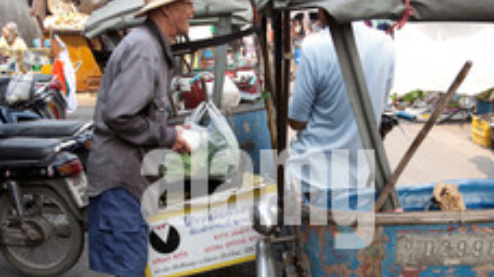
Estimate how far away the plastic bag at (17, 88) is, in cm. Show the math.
Endpoints: (19, 74), (19, 103)
True size ≈ 28.1 cm
Apparent size = 103 − 74 = 29 px
Focal length ≈ 660 px
Depth = focal length × true size ÷ apparent size = 660 × 28.1 ÷ 29 = 639.5 cm
